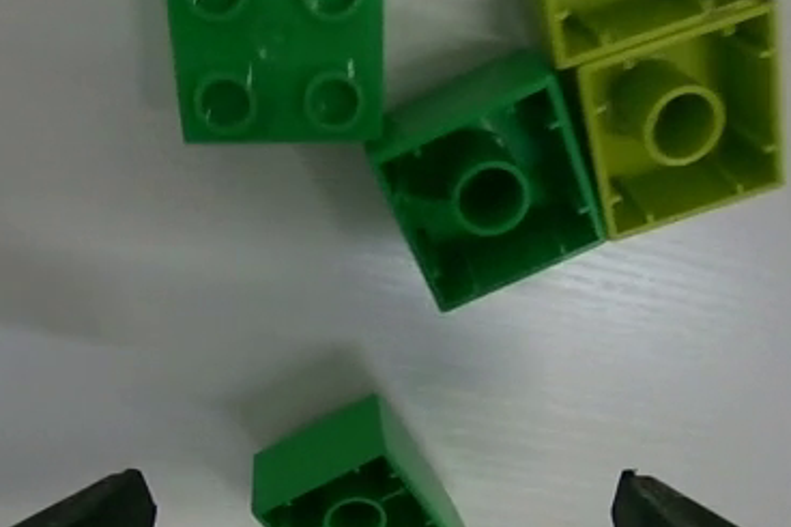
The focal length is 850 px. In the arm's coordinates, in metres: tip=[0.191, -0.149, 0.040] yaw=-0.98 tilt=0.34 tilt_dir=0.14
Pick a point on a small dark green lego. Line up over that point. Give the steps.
Small dark green lego: pixel (349, 493)
Spot straight below the gripper: (356, 376)
Gap right in the image ~ -0.004 m
Gap up in the image ~ -0.018 m
Image right, in the arm's axes = (cos(yaw), sin(yaw)) = (cos(-0.98), sin(-0.98)) = (0.557, -0.830)
Image up, in the arm's axes = (-sin(yaw), cos(yaw)) = (0.830, 0.557)
Move = gap right * image right + gap up * image up = -0.004 * (0.557, -0.830) + (-0.018) * (0.830, 0.557) = (-0.017, -0.007) m
Goal = tip + move = (0.191, -0.149) + (-0.017, -0.007) = (0.174, -0.156) m
Length of the move = sqrt((-0.017)**2 + (-0.007)**2) = 0.018 m
Lined up before moving (within 0.02 m)? 0.018 < 0.02, so yes
